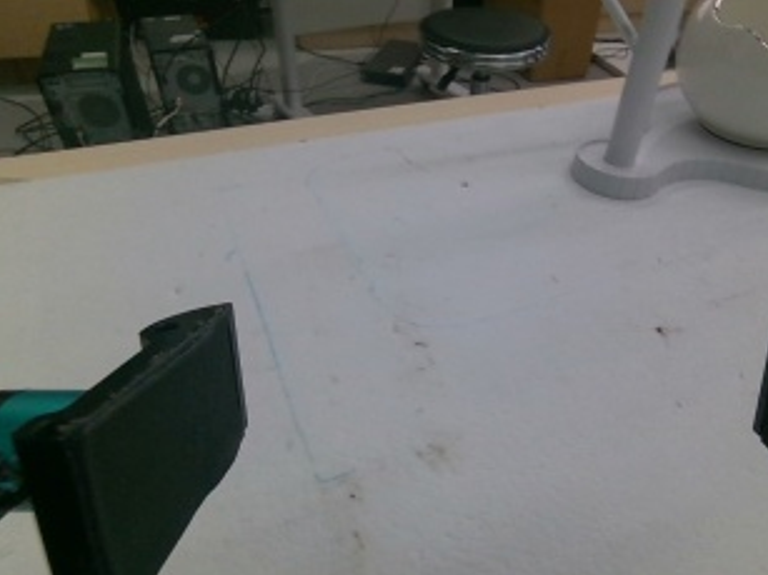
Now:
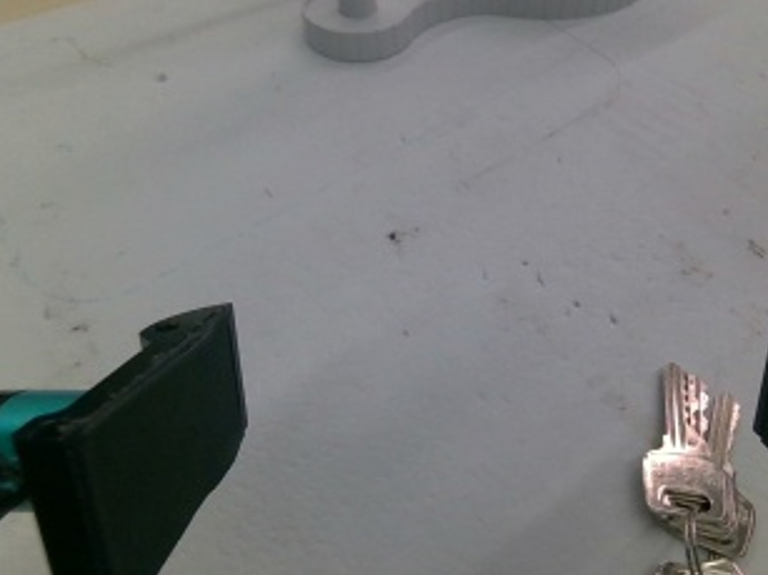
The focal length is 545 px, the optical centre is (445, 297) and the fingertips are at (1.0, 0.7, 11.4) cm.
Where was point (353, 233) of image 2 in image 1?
[626, 321]
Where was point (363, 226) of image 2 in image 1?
[634, 317]
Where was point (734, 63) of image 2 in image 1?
out of view
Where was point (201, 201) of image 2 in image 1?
[503, 274]
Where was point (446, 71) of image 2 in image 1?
[689, 216]
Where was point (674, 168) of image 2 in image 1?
out of view
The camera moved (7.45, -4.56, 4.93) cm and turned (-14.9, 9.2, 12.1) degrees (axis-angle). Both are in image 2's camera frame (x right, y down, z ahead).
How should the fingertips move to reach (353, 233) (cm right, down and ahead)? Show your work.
Match in image 1: (626, 321)
Lens distortion: small
With the camera's turn undone = (626, 321) rotated by (14.9, -9.2, -12.1) degrees = (523, 151)
Parallax in x = 523 - 353 = 170 px
Pixels from centre = 523 - 445 = 78 px
Depth = (focal length × move right - pixels from centre × move ahead) / parallax = (545 × 7.45 - 78 × 4.93) / 170 = (4060.25 - 384.54) / 170 = 3675.71 / 170 = 21.6 cm
Right of the camera = (x - centre x) × depth / focal length = (353 - 445) × 21.6 / 545 = -3.6 cm
Down from the camera = (y - centre y) × depth / focal length = (233 - 297) × 21.6 / 545 = -2.5 cm
Offset = (right, down, depth) - fingertips = (-3.6, -2.5, 21.6) - (1.0, 0.7, 11.4) = (-4.6, -3.2, 10.2) cm
Between the fingers? no
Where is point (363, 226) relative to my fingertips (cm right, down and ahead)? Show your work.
Match in image 1: (634, 317)
Lens distortion: small
With the camera's turn undone = (634, 317) rotated by (14.9, -9.2, -12.1) degrees = (530, 145)
Parallax in x = 530 - 363 = 167 px
Pixels from centre = 530 - 445 = 85 px
Depth = (focal length × move right - pixels from centre × move ahead) / parallax = (545 × 7.45 - 85 × 4.93) / 167 = (4060.25 - 419.05) / 167 = 3641.2 / 167 = 21.8 cm
Right of the camera = (x - centre x) × depth / focal length = (363 - 445) × 21.8 / 545 = -3.3 cm
Down from the camera = (y - centre y) × depth / focal length = (226 - 297) × 21.8 / 545 = -2.8 cm
Offset = (right, down, depth) - fingertips = (-3.3, -2.8, 21.8) - (1.0, 0.7, 11.4) = (-4.3, -3.5, 10.4) cm
Between the fingers? no
